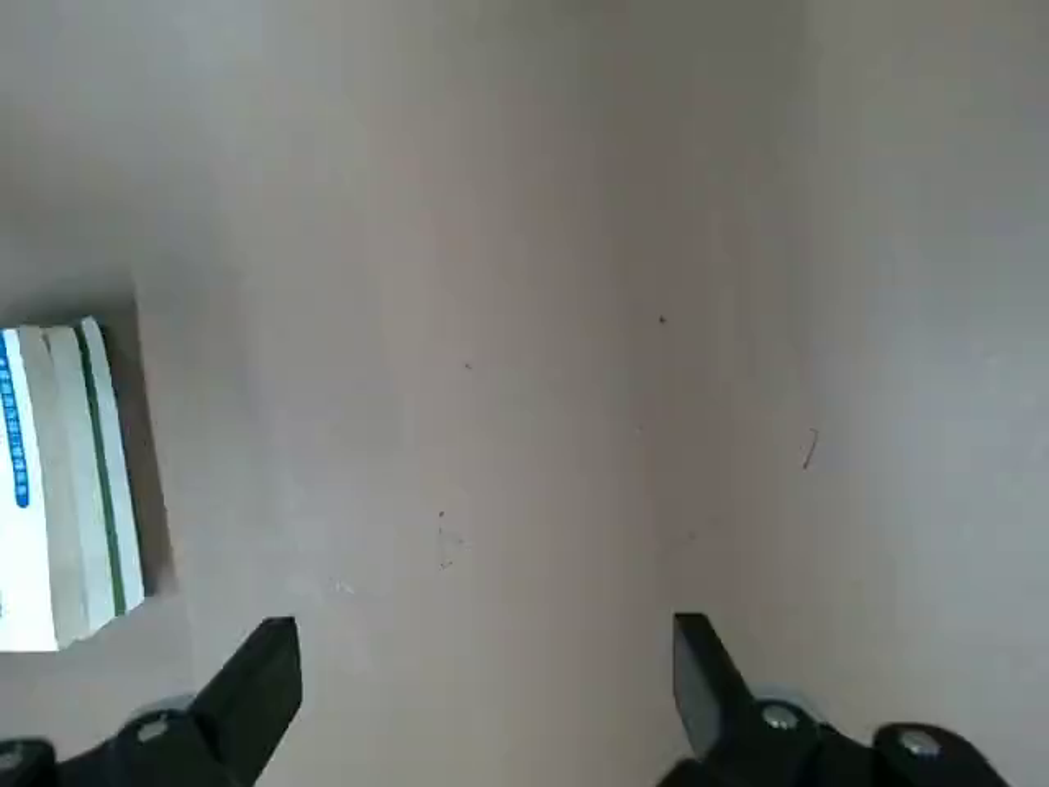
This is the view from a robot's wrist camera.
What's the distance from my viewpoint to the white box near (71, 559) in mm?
Maybe 335 mm.
